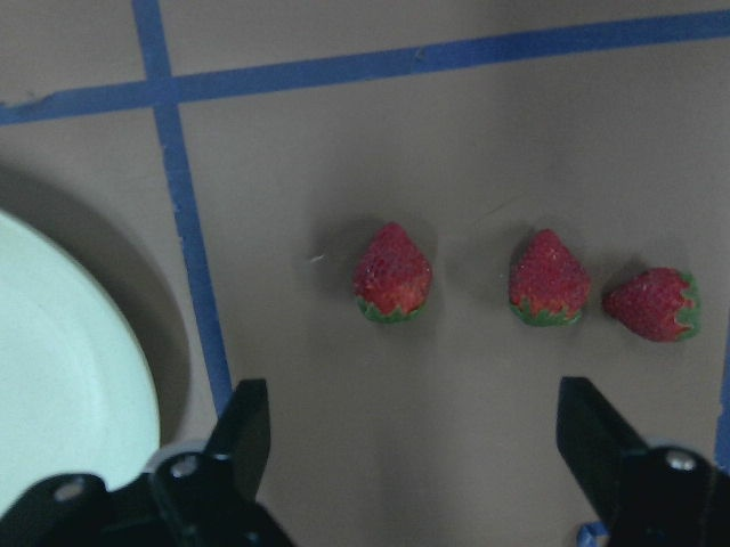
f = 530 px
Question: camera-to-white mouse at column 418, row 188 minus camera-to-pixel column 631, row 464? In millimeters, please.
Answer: I can't see the white mouse here.

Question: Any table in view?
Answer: Yes.

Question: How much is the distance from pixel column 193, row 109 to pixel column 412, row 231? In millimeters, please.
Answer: Best guess: 98 mm.

